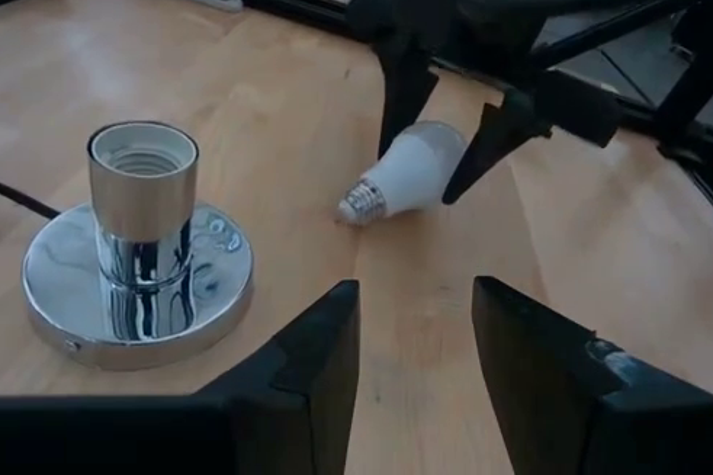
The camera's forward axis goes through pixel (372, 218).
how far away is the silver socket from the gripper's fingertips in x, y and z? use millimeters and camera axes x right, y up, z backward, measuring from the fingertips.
(-102, 15, -76)
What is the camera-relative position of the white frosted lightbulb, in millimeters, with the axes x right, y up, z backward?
(18, 31, -293)
